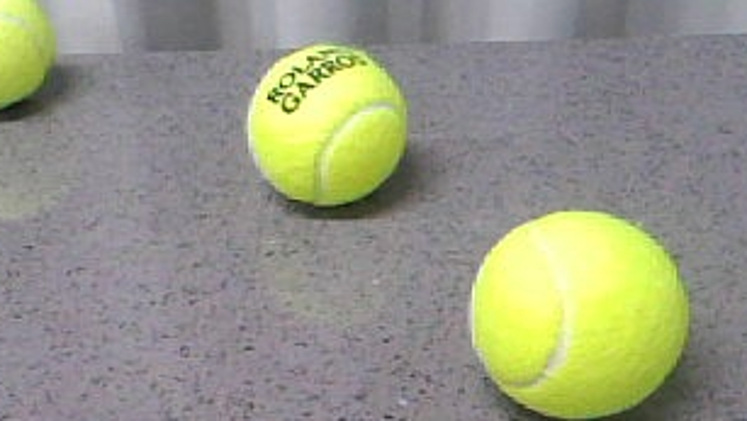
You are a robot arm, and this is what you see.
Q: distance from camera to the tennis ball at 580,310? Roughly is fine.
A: 357 mm
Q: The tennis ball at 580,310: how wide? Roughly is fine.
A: 65 mm
